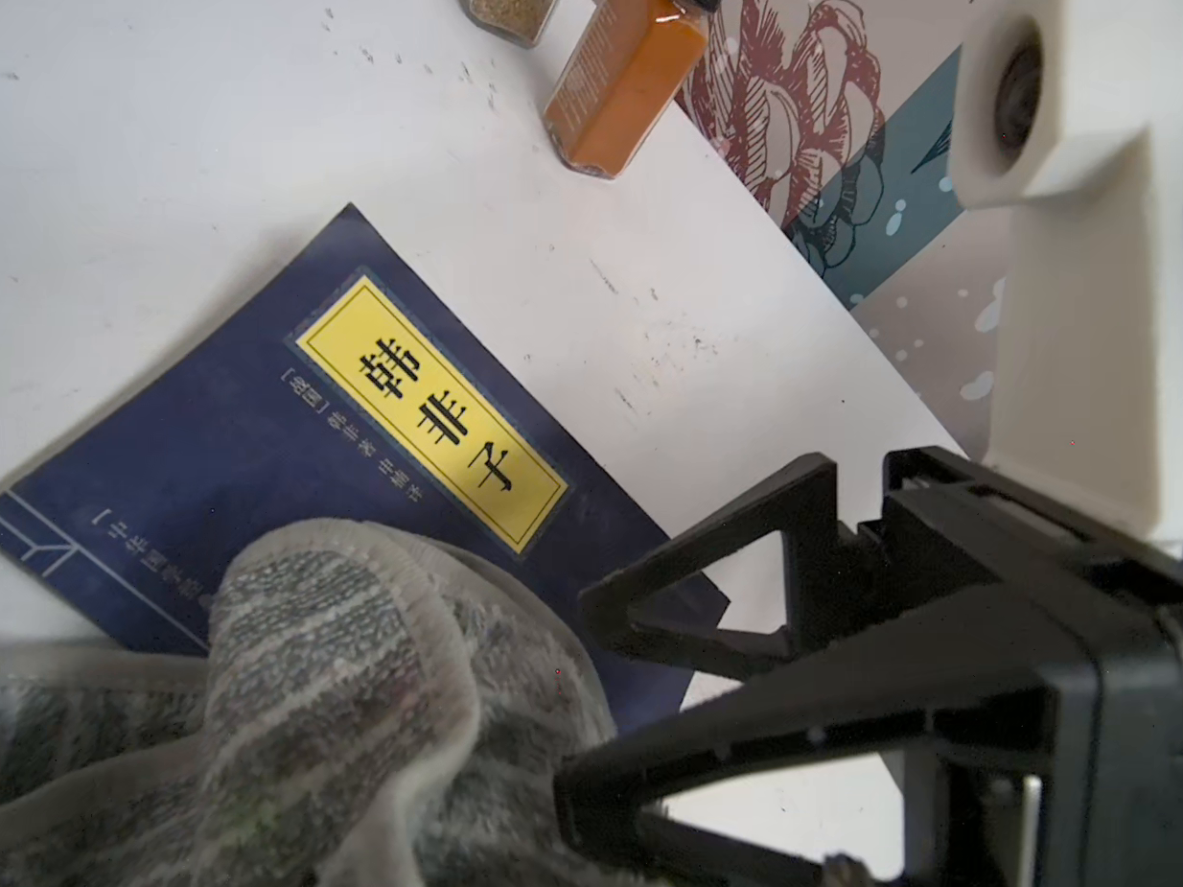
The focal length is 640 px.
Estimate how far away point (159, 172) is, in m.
0.217
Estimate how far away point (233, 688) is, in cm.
12.1
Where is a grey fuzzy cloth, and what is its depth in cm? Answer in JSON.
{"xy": [124, 794], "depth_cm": 13.7}
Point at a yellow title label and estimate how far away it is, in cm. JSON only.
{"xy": [367, 347], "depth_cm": 20.2}
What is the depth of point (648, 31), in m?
0.305
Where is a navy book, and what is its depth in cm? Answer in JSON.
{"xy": [341, 407], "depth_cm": 19.7}
